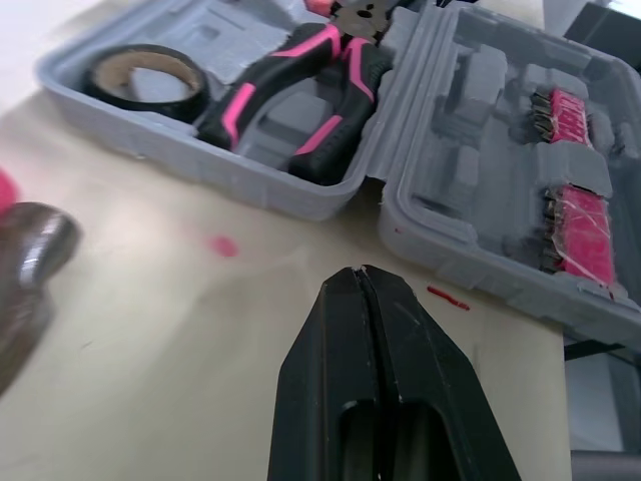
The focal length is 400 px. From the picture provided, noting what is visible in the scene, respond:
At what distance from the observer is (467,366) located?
6.3cm

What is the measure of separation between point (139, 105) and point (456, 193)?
125 mm

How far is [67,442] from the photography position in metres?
0.097

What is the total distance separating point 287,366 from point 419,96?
0.479 feet

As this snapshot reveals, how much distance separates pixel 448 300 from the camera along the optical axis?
143mm

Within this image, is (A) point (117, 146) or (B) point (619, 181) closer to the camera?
(A) point (117, 146)

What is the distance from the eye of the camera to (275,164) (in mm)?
150

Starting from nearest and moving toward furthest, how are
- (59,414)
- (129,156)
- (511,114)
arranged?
(59,414) → (129,156) → (511,114)

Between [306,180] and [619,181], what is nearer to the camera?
[306,180]

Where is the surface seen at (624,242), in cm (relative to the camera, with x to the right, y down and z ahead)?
(12.5, 0.0, 16.5)

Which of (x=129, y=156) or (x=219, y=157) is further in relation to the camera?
(x=129, y=156)

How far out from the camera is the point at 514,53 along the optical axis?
0.801 ft

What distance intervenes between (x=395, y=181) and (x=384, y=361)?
0.087m

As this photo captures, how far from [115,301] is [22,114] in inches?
3.76

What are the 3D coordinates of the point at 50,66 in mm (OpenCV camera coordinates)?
(-95, -61, 135)

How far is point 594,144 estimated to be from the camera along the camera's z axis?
0.194 metres

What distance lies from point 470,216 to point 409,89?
6.3cm

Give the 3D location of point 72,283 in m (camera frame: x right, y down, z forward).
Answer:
(-0.077, 0.012, 0.120)

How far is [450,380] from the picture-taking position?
6.0 centimetres

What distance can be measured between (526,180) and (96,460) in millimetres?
184

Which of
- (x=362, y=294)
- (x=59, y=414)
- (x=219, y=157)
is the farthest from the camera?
(x=219, y=157)

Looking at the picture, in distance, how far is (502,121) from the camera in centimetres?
20.1

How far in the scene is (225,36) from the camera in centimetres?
19.8
